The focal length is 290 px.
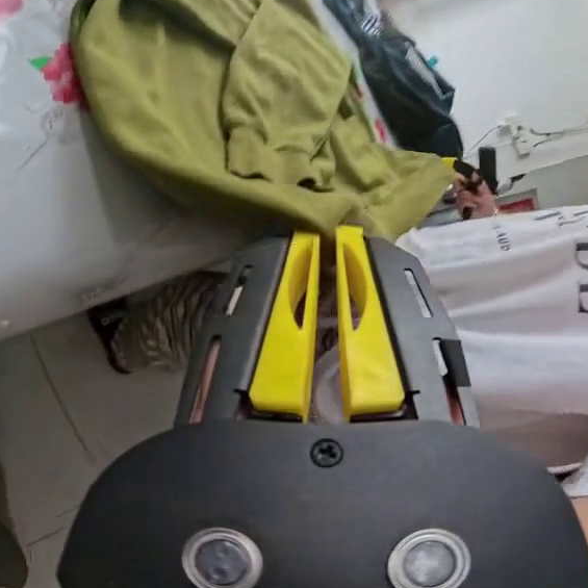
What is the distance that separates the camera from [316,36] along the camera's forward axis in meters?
0.541

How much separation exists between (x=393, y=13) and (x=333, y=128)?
115.24 inches

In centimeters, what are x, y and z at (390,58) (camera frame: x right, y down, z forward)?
(39.1, -97.3, 90.3)

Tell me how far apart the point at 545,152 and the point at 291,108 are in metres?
2.870

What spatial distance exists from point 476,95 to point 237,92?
2.838 m

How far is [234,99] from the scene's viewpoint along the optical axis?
0.345 meters

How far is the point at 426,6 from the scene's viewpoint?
1.692m

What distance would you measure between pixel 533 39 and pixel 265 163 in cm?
316.6

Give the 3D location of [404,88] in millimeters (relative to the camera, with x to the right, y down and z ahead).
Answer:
(437, -814, 916)

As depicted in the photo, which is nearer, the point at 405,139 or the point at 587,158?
the point at 405,139

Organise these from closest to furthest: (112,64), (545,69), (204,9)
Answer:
(112,64), (204,9), (545,69)

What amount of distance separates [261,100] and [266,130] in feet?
0.231

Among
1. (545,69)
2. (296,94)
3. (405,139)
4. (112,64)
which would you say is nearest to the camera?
(112,64)

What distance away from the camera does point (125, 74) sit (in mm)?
220

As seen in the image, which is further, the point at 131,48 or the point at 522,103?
the point at 522,103

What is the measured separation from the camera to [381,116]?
935mm

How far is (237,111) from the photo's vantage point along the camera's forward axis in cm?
34.0

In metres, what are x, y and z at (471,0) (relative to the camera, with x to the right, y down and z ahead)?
(1.644, -2.691, 1.429)

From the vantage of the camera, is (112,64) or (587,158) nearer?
(112,64)

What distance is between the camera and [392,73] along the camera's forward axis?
2.956 feet

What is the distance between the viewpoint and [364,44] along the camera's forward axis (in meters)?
0.893

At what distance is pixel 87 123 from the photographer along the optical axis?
0.217 metres

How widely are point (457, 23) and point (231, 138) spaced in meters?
3.104
